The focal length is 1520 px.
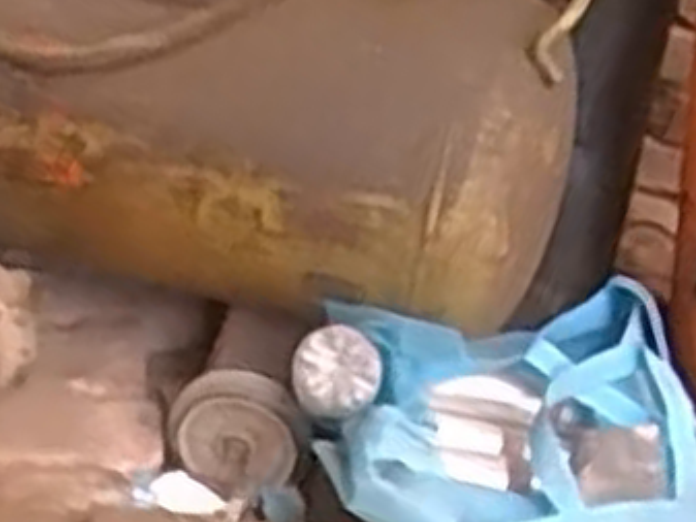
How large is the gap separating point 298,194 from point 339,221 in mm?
35

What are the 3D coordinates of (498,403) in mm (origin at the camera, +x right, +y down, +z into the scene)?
(116, 109, 1160)

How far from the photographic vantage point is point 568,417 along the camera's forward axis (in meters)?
1.136

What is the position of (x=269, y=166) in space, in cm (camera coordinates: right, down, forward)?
(-5.6, -6.8, 108.6)

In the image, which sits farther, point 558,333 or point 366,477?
point 558,333

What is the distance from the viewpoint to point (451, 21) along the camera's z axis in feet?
3.609

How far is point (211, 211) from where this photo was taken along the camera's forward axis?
1.119m

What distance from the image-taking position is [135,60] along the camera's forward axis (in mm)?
1096

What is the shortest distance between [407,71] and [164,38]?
0.176 m

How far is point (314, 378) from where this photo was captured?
1.087 m

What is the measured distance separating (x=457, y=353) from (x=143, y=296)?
37.0 cm

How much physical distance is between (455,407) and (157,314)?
319 mm

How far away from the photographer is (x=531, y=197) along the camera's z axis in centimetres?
108.2

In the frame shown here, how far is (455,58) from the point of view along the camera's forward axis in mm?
1092

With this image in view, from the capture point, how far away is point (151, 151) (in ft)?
3.622

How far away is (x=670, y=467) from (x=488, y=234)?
8.79 inches

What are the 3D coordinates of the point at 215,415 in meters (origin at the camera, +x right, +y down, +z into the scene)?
(-0.103, 0.121, 1.182)

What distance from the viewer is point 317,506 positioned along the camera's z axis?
119.5cm

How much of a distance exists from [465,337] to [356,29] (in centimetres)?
23.5

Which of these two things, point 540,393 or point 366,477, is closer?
point 366,477
